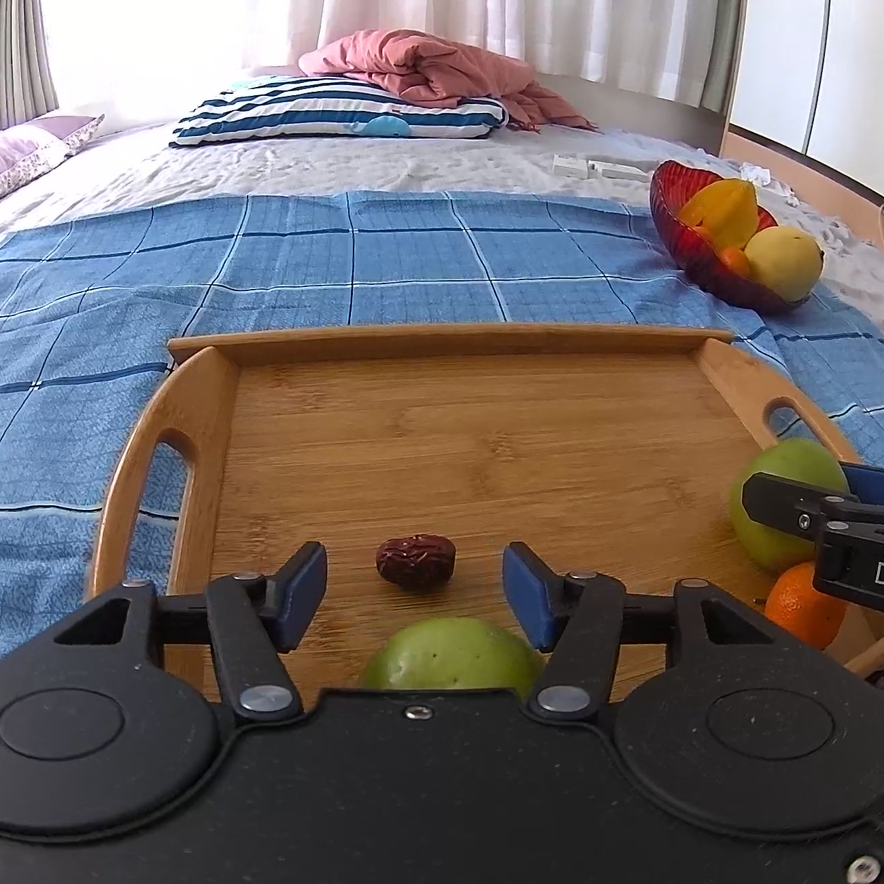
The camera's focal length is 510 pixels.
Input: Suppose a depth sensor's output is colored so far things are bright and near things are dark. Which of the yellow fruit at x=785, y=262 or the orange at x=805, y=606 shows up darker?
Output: the orange
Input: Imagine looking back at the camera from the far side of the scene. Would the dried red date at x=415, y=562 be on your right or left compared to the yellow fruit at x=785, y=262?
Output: right
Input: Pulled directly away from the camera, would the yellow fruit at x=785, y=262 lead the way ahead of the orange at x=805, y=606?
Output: yes
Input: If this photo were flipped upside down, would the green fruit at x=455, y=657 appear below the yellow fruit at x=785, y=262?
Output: no
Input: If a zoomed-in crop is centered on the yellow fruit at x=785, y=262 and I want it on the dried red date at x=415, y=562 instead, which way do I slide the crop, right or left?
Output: left
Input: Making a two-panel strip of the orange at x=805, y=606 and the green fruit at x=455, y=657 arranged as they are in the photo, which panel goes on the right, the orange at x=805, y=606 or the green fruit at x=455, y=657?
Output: the orange
